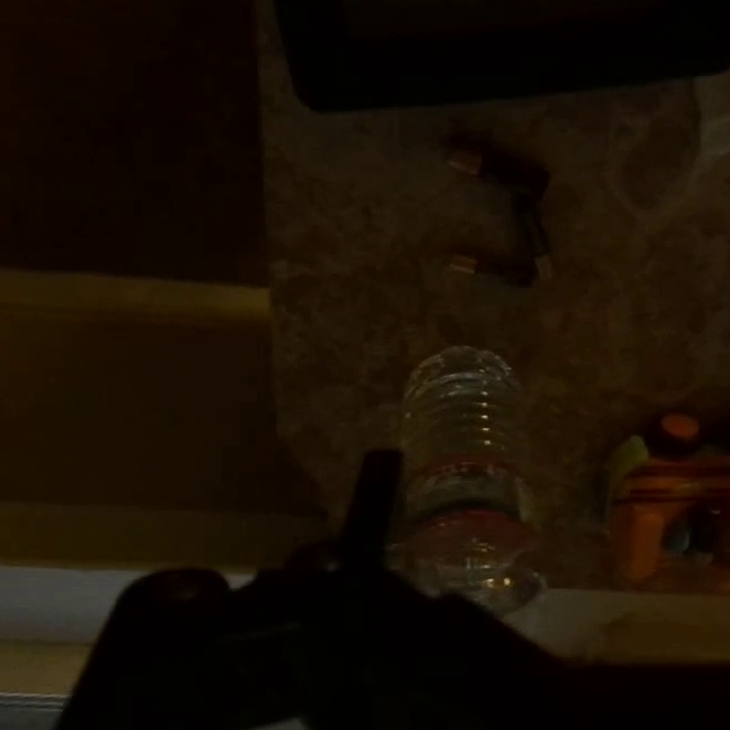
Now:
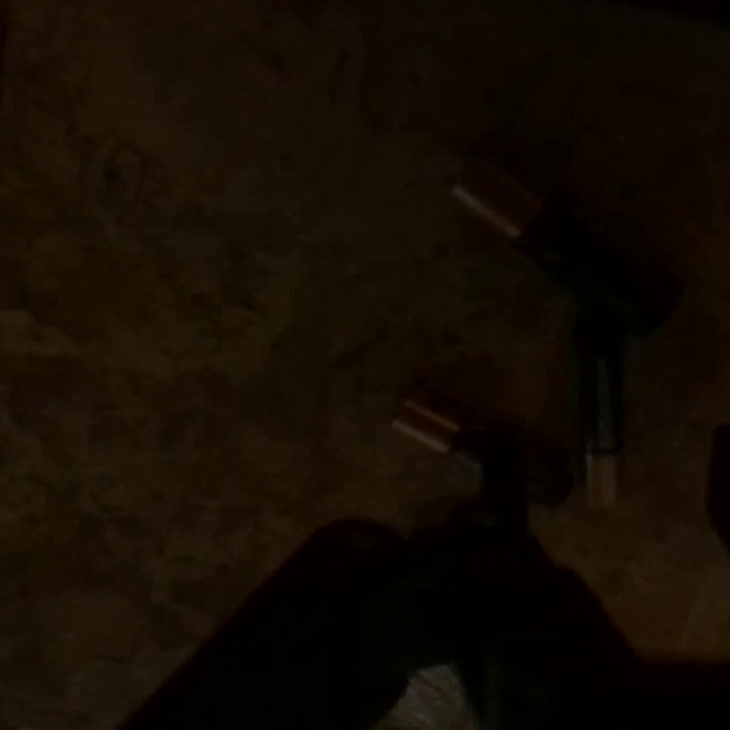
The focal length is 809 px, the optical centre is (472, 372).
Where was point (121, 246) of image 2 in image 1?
[319, 220]
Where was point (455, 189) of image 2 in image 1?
[447, 161]
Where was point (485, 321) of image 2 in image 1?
[476, 211]
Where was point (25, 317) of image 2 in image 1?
[285, 261]
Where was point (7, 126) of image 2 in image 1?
[266, 184]
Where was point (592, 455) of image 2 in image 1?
[537, 257]
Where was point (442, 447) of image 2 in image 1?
[471, 271]
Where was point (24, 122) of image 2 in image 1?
[273, 181]
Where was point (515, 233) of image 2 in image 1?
[475, 172]
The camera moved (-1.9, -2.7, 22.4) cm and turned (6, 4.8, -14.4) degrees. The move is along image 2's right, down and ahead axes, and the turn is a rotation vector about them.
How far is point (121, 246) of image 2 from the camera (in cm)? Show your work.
In image 1: (319, 220)
Lens distortion: small
Without the rotation = (319, 220) rotated by (-6, -4.8, 14.4) degrees = (284, 262)
Disparity in x = 284 - 121 = 163 px
Pixels from centre = 284 - 472 = -188 px
Depth = (focal length · move right - pixels from centre · move ahead) / disparity = (809 · (-1.9) - (-188) · 22.4) / 163 = (-1537.1 - (-4211.2)) / 163 = 2674.1 / 163 = 16.4 cm
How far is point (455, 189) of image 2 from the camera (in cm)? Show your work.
In image 1: (447, 161)
Lens distortion: small
Without the rotation = (447, 161) rotated by (-6, -4.8, 14.4) degrees = (423, 240)
Disparity in y = 240 - 189 = 51 px
Pixels from centre = 240 - 372 = -132 px
Depth = (focal length · move down - pixels from centre · move ahead) / disparity = (809 · (-2.7) - (-132) · 22.4) / 51 = (-2184.3 - (-2956.8)) / 51 = 772.5 / 51 = 15.1 cm
